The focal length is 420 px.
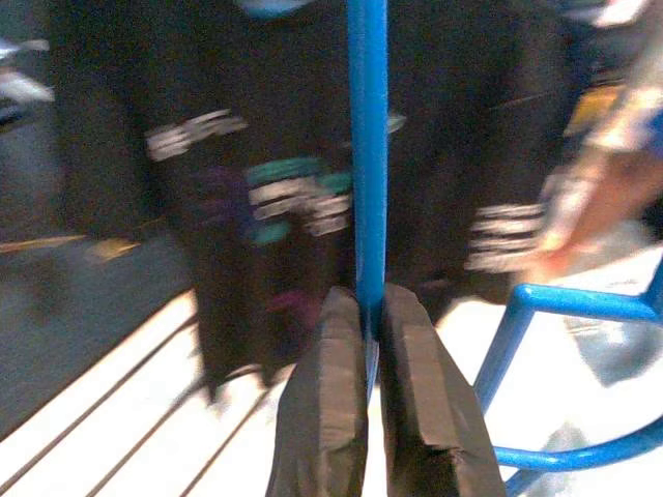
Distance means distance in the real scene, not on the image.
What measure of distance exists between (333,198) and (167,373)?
656 mm

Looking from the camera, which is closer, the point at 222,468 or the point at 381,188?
the point at 381,188

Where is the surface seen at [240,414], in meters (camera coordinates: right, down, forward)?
(-0.186, 0.348, 0.863)

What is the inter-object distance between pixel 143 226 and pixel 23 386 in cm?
65.1

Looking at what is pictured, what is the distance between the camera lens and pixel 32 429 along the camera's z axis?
0.831 metres

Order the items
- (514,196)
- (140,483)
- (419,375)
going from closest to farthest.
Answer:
(419,375) → (514,196) → (140,483)

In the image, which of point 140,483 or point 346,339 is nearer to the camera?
point 346,339

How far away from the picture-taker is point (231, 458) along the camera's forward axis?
0.825 m

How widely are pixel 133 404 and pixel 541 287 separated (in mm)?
914

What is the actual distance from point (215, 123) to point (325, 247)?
18.6 centimetres

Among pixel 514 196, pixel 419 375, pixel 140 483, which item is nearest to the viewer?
pixel 419 375

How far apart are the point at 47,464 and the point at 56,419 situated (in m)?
0.080

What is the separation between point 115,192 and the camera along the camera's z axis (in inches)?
17.58

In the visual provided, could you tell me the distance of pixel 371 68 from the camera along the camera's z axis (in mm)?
77

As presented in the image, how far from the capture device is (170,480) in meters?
0.801

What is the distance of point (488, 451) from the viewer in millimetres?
63

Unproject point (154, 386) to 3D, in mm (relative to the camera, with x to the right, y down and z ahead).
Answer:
(-373, 297, 883)

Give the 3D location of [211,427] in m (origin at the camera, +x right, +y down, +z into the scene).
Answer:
(-0.242, 0.367, 0.847)

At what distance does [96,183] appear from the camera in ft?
1.431

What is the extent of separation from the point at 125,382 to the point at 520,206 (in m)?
0.860

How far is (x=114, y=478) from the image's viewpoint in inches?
31.50

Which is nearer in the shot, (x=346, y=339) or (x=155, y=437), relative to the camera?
(x=346, y=339)

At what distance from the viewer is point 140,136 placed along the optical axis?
16.19 inches
